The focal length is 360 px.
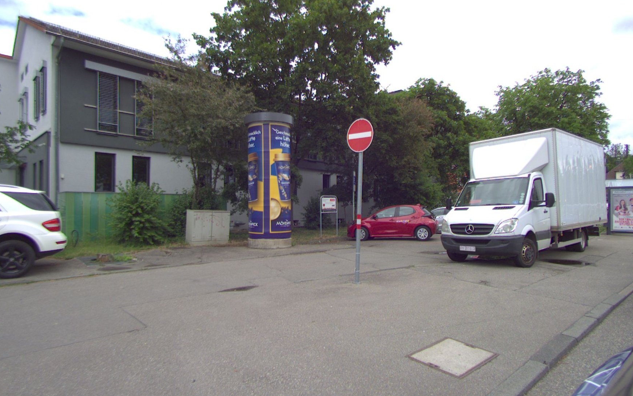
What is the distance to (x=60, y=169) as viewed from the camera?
14.0 m

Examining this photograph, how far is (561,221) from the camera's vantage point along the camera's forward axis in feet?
31.3

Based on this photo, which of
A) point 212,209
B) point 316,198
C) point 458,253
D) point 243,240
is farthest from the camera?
point 316,198

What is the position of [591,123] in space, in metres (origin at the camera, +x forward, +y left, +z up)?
(41.39, -30.78, 8.05)

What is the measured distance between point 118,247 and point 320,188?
1571 centimetres

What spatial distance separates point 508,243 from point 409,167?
13.5m

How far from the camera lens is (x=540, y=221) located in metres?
8.88

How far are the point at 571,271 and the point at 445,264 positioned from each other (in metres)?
2.51

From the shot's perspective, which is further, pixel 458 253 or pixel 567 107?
pixel 567 107

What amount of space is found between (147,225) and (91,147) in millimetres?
5850

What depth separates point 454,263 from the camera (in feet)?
28.1

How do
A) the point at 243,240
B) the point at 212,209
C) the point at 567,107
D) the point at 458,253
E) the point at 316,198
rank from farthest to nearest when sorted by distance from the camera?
the point at 567,107 → the point at 316,198 → the point at 243,240 → the point at 212,209 → the point at 458,253

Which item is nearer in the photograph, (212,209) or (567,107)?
(212,209)

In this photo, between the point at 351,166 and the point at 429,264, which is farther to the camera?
the point at 351,166

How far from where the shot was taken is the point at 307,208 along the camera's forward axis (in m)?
20.4

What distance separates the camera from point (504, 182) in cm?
1048

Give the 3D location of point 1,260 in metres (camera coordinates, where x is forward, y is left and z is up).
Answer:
(6.85, 6.13, -1.18)

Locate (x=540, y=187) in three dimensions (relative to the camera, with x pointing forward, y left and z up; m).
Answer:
(9.85, -5.99, 0.26)

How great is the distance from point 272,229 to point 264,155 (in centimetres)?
226

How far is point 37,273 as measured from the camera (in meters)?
7.27

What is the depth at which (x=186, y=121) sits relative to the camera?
35.3 ft

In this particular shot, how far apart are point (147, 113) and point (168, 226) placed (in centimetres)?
374

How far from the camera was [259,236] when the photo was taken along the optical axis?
11.4 m
